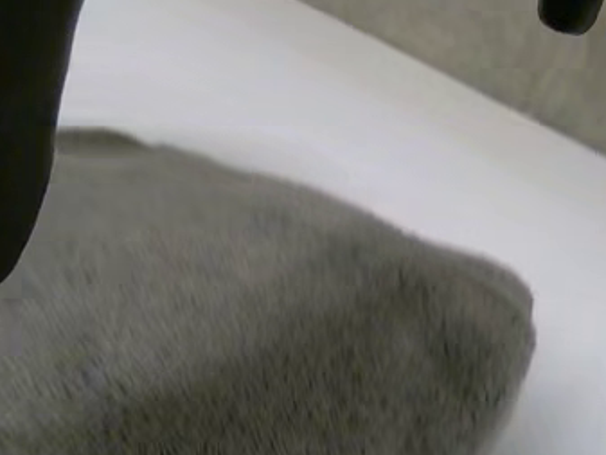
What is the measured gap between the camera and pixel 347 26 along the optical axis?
79.4cm

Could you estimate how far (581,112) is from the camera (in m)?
0.650

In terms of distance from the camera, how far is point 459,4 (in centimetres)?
70.6

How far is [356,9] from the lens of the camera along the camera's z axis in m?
0.789
